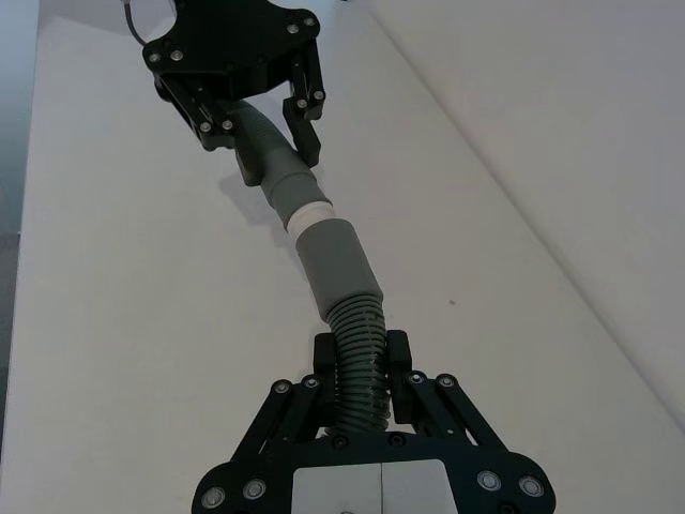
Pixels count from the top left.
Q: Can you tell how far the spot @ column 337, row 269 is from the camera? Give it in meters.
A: 0.18m.
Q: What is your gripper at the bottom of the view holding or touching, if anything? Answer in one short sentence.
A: It is holding the ribbed, dark grey-green section of a hose between its fingers.
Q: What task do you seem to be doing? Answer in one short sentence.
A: Two grippers seem to be joining or separating the parts of a hose.
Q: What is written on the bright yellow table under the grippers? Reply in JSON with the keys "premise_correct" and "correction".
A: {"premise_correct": false, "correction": "The surface under the grippers is whitish, not bright yellow, and no writing is visible on it."}
